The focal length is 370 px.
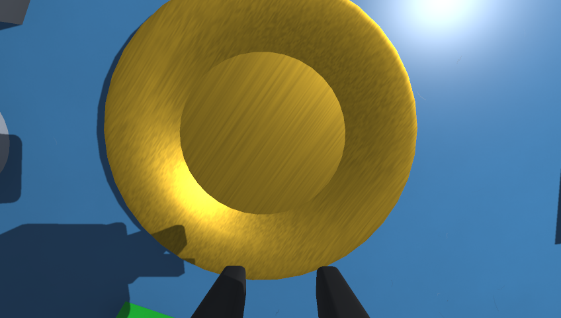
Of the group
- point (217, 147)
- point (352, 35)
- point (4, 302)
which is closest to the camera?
point (352, 35)

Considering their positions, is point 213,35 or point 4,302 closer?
point 213,35

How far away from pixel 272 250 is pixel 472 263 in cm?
13.2

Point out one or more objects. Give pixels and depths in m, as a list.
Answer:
- plate (260,132): 0.212 m

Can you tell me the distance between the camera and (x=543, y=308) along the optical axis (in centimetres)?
25.3

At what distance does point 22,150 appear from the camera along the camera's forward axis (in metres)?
0.214

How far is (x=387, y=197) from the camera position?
0.212 m

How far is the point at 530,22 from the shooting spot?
205 millimetres

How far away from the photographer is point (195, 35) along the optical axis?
190 mm

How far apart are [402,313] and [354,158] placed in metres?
0.118

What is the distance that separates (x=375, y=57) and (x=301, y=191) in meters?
0.086

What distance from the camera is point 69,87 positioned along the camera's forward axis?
20.6cm

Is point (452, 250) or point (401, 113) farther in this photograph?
point (452, 250)

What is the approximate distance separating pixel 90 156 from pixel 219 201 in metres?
0.080

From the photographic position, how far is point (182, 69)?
0.197 m

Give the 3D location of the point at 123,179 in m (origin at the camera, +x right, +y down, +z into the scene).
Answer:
(-0.086, 0.011, 0.203)

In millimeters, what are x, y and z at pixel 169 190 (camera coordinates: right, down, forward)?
(-64, 18, 212)

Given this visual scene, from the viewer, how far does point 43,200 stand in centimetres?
22.2
